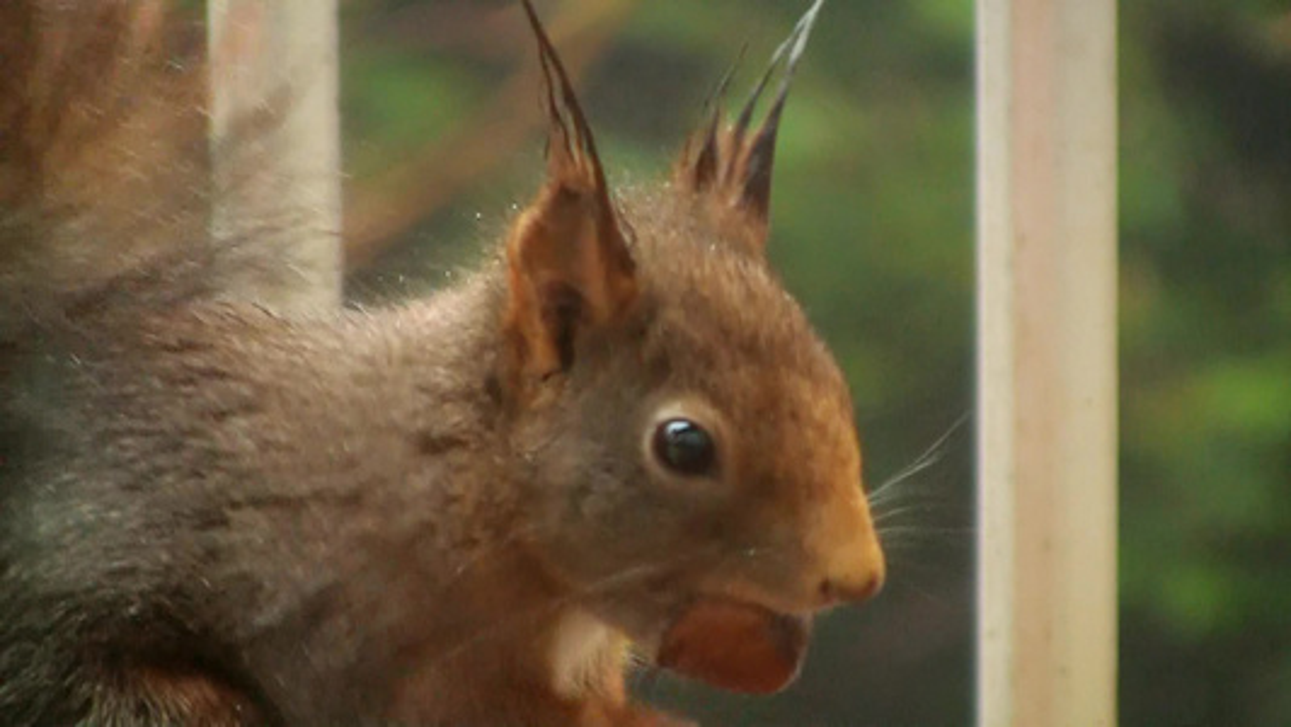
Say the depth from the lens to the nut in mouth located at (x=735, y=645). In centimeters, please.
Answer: 39.3 cm
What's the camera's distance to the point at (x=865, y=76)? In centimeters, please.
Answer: 46.0 cm
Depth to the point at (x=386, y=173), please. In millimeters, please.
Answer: 412 mm
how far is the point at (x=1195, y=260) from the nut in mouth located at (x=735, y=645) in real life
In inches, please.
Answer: 7.0 in
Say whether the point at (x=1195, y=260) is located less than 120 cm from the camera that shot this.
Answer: Yes
